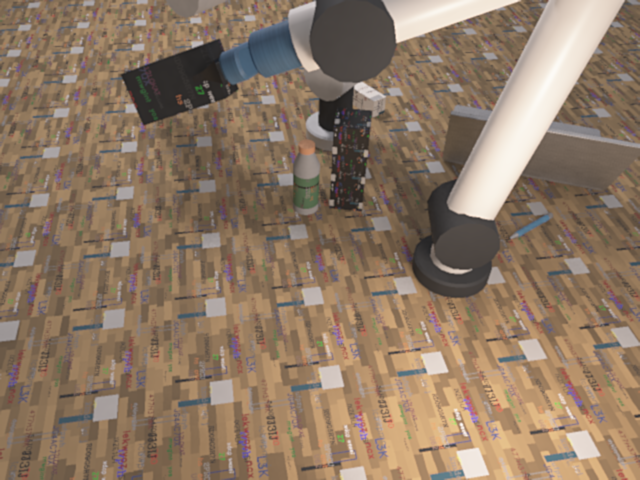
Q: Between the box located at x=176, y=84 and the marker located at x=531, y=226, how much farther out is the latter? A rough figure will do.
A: 0.35 metres
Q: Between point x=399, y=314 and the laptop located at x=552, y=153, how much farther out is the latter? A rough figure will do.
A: 0.16 metres
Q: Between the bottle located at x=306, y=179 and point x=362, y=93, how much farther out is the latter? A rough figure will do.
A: 0.32 metres
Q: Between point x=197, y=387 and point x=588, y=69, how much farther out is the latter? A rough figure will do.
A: 0.77 metres
